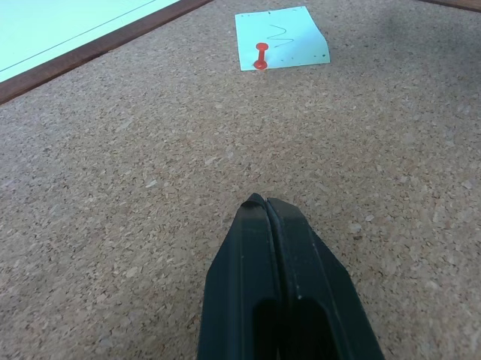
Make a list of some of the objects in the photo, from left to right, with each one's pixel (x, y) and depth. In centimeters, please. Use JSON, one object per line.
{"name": "red push pin", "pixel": [260, 64], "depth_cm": 16.7}
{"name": "light blue paper note", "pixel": [291, 35], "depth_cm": 18.6}

